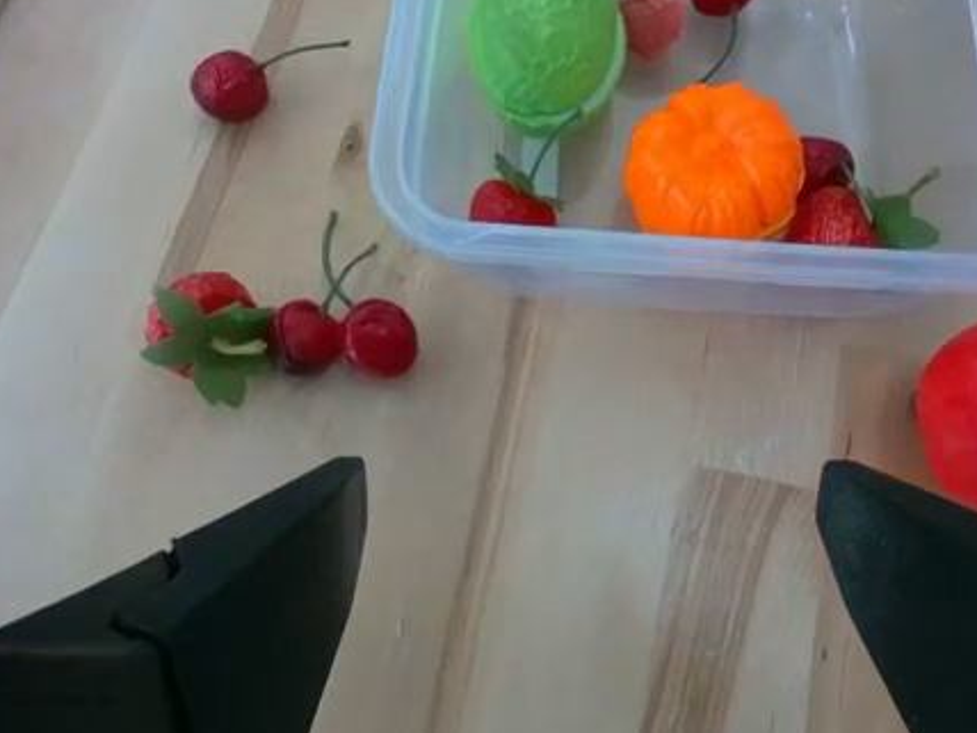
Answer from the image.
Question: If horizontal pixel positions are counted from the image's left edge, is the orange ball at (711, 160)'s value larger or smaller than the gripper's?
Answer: Larger

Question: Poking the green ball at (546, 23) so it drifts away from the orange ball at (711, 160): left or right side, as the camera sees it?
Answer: Right

